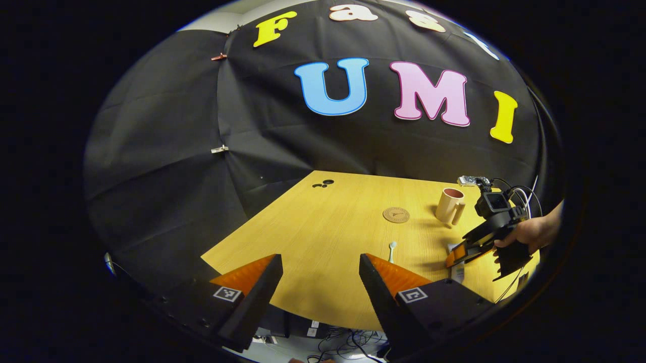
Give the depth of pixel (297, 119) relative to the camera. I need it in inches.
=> 28.5 in
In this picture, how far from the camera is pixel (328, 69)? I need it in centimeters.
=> 53.8 cm
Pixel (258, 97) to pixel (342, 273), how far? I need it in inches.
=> 36.0 in
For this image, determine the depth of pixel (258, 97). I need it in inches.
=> 26.9 in
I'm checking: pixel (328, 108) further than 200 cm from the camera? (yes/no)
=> no
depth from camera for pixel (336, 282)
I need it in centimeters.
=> 27.5 cm
